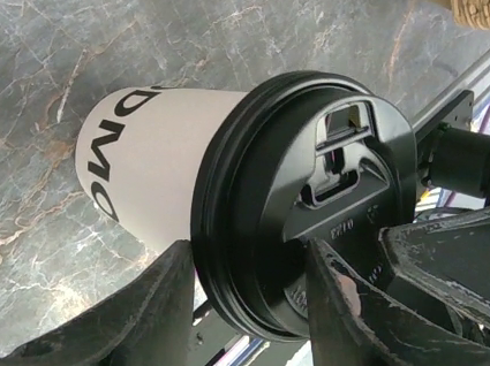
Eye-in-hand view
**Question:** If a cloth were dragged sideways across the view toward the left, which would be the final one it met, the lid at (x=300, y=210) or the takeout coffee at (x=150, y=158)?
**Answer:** the takeout coffee

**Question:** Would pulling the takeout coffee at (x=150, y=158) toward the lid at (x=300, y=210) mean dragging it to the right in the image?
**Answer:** yes

